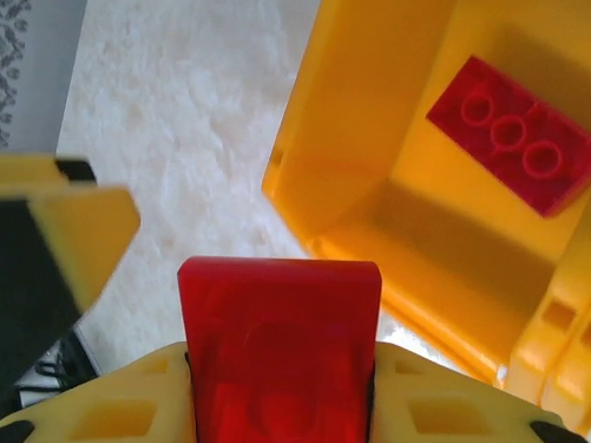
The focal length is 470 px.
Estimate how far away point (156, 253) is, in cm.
41.0
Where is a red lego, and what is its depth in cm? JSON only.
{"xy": [533, 148], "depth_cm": 17.4}
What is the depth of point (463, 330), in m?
0.173
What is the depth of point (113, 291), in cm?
46.9
